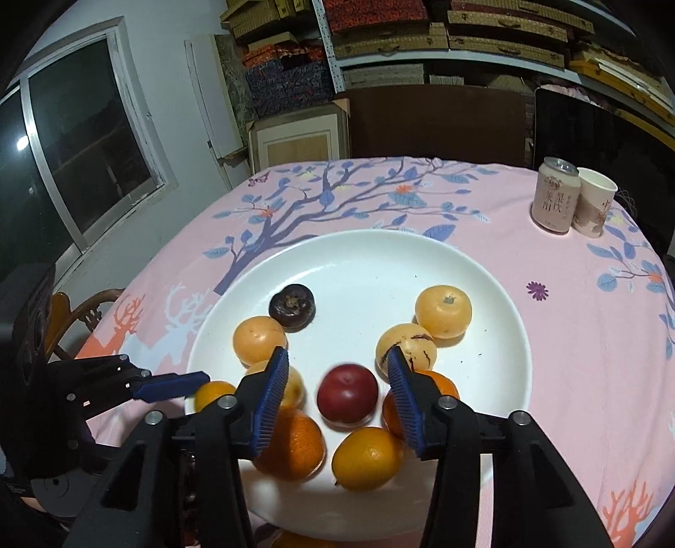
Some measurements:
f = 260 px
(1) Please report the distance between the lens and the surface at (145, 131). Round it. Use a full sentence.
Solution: The camera sees the surface at (145, 131) at a depth of 86 centimeters.
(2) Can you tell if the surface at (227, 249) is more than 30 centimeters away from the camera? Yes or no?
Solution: yes
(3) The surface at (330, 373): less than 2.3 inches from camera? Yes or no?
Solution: no
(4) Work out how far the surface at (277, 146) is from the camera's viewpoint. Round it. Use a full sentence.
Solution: The range from the camera to the surface at (277, 146) is 127 centimeters.
